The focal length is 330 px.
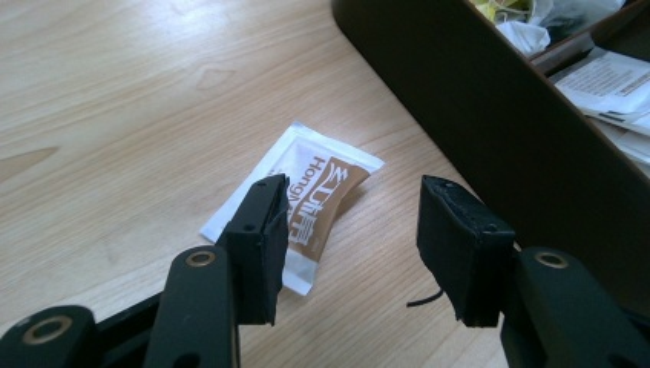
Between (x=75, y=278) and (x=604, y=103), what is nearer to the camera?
(x=75, y=278)

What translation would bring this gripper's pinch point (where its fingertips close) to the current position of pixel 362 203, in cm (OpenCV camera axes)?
(0.7, 0.1, 3.7)

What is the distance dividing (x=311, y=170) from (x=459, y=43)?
78mm

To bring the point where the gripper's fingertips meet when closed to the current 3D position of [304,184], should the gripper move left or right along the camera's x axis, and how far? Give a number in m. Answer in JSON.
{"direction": "left", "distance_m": 0.018}

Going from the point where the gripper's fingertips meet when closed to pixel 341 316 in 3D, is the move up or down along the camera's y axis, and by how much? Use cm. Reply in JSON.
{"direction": "down", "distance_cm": 4.4}

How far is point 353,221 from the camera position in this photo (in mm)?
147

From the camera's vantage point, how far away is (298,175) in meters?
0.14

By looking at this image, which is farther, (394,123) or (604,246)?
(394,123)

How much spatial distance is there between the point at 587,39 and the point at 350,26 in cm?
11.9

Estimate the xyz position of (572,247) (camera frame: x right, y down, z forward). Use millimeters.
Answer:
(98, 25, 131)

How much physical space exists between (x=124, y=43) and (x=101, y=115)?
0.141 feet

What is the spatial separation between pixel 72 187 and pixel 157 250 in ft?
0.14

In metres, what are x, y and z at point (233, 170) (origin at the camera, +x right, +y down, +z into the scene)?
(-0.041, -0.006, 0.147)

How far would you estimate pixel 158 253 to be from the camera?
0.13m

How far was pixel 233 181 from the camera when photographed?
0.477ft

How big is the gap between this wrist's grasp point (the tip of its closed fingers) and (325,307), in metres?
0.05

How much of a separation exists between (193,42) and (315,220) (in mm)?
117

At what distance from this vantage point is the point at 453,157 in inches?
6.42

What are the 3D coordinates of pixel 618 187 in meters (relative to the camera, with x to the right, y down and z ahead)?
(0.094, 0.001, 0.106)

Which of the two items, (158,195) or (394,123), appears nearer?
(158,195)

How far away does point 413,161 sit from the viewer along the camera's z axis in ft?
0.54

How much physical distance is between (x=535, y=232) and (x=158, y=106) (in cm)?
17.8

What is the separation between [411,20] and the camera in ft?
0.48

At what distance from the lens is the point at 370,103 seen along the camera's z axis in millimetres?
174

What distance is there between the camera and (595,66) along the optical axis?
173mm
